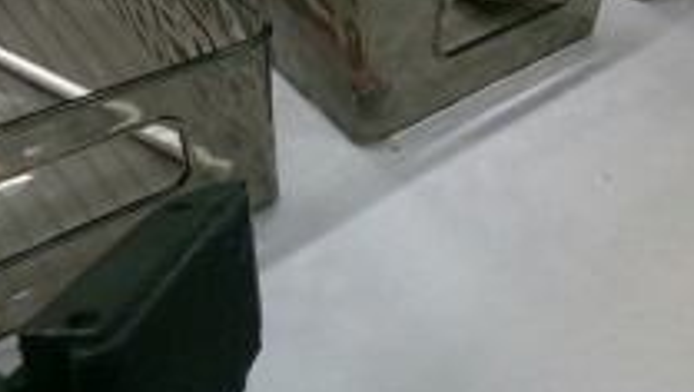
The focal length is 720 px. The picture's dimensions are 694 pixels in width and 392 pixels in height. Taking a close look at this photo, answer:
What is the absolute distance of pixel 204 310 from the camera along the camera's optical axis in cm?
8.3

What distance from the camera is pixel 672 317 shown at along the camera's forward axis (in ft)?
0.783

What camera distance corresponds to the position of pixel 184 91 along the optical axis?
21.4 centimetres

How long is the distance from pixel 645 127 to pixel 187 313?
10.74 inches

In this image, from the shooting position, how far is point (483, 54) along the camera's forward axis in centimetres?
29.9

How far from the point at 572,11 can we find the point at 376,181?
0.424 ft

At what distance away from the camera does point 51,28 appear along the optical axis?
34.5 cm

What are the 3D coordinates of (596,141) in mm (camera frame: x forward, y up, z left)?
(298, 24, -108)

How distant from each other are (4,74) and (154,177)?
0.092m

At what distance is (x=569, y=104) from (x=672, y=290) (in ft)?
0.339

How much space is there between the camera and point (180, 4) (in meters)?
0.277

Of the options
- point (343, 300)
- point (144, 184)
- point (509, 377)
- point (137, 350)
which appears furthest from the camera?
point (144, 184)

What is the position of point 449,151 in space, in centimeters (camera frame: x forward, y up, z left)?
(29.4, 1.9, -4.3)

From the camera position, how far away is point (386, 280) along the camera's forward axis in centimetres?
25.2

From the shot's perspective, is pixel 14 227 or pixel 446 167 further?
pixel 446 167

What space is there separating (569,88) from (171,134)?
0.573 feet

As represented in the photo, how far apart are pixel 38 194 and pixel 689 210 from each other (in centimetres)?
24.5

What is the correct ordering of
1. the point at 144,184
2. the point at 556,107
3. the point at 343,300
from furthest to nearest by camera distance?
the point at 556,107 → the point at 144,184 → the point at 343,300

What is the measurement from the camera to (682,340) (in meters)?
0.232

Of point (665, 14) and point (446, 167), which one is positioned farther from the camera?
point (665, 14)

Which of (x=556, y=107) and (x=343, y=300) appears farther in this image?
(x=556, y=107)

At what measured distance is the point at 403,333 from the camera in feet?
0.780

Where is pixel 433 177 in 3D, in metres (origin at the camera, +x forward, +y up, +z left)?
(0.285, 0.007, -0.035)
